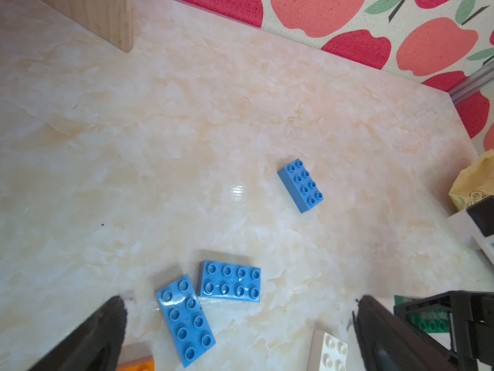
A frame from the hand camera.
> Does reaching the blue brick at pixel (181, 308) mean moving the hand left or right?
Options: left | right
left
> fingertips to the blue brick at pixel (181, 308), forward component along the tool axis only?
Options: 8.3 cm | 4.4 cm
8.3 cm
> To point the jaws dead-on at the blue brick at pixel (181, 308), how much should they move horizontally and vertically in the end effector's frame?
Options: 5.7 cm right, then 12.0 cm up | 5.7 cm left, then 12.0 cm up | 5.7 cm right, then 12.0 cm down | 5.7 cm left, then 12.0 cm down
5.7 cm left, then 12.0 cm down
